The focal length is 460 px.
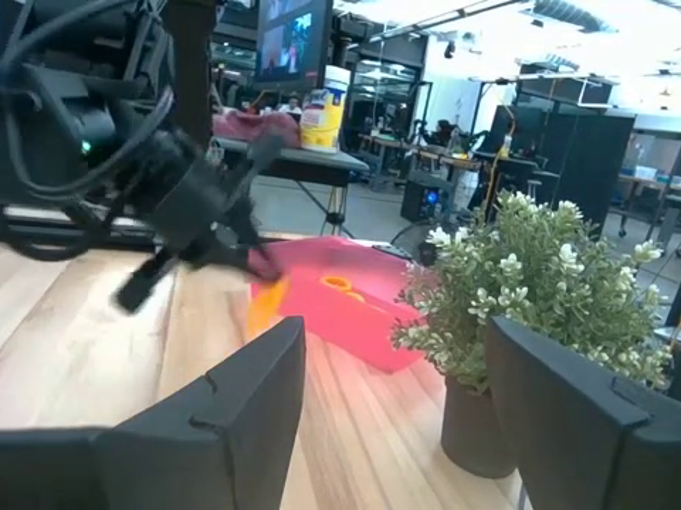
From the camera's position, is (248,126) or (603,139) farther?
(603,139)

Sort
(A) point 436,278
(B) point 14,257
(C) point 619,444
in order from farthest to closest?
(B) point 14,257 → (A) point 436,278 → (C) point 619,444

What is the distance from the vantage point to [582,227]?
0.31m

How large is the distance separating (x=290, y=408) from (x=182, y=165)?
10.06 inches

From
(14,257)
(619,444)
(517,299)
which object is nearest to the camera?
(619,444)

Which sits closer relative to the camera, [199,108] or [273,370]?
[273,370]

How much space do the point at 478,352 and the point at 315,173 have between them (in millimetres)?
886

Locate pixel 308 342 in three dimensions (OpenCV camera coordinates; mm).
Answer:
(-36, 99, 525)

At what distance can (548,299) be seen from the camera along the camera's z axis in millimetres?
279

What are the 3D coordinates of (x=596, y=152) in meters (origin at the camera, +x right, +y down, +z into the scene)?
(2.852, -1.144, 5.011)

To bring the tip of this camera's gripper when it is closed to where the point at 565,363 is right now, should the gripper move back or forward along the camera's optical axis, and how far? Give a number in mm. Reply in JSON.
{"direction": "back", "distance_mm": 31}

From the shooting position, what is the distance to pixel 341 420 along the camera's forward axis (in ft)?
1.31

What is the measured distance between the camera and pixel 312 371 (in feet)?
1.53

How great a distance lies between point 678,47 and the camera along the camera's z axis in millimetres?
4911

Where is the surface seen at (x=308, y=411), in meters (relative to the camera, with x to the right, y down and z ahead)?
(-0.028, 0.137, 0.403)

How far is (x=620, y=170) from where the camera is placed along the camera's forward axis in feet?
16.77

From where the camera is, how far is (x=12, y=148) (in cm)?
25.7

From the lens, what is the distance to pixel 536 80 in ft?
17.26

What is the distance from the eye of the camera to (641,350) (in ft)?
0.95

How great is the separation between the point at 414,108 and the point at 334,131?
4.64 m

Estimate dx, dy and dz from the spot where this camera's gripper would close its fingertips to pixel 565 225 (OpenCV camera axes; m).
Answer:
(0.137, -0.039, 0.195)

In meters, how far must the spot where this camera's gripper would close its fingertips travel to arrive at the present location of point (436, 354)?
0.20

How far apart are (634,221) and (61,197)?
6.10m

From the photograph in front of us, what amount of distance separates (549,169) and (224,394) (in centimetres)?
540.9

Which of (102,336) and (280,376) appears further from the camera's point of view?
(102,336)

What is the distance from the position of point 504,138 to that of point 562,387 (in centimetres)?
481.9

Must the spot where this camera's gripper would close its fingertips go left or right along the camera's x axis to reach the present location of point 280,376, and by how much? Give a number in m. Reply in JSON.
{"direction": "left", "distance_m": 0.025}
